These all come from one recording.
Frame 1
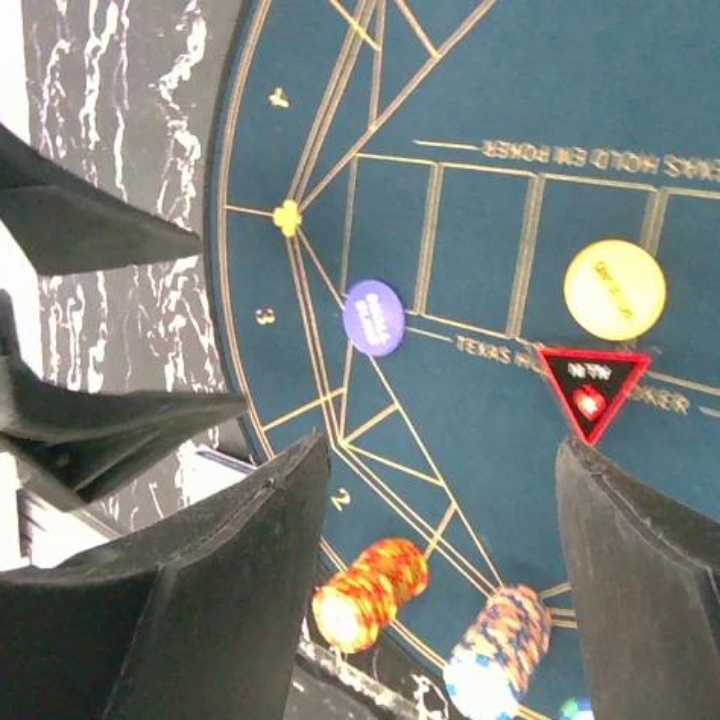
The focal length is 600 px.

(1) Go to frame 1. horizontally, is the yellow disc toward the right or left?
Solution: Right.
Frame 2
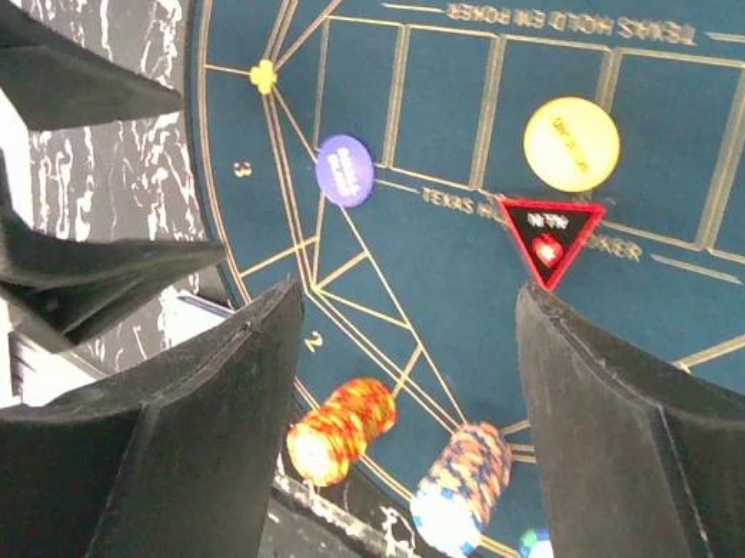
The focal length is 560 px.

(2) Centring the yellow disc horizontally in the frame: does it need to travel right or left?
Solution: Left.
